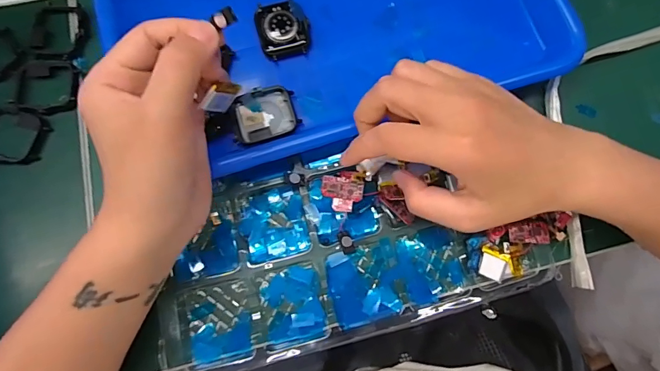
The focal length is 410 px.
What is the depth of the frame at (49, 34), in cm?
31.5
